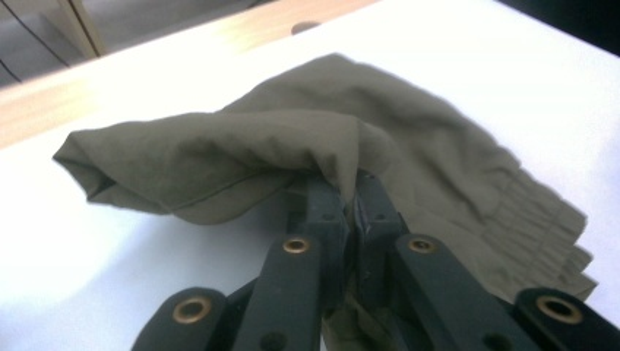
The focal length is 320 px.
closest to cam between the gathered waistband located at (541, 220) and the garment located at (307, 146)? The garment
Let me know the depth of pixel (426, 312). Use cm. 5.5 centimetres
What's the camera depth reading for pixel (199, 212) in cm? 12.9 centimetres
